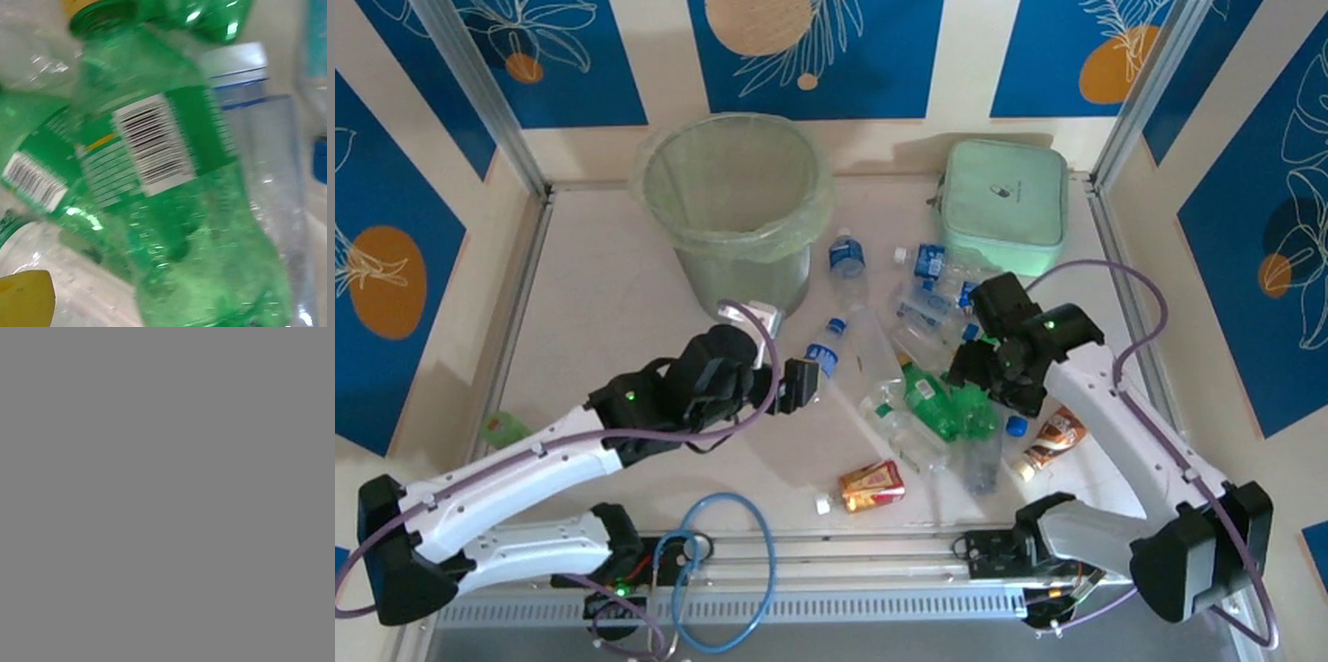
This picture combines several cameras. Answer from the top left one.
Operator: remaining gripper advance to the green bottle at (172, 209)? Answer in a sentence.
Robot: The fingertips would draw level with the green bottle at (172, 209) after a forward move of 29 millimetres.
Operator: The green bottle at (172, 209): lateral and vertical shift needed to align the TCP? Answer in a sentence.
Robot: Aiming the tool tip at the green bottle at (172, 209) without moving forward requires 7 millimetres left and 6 millimetres up.
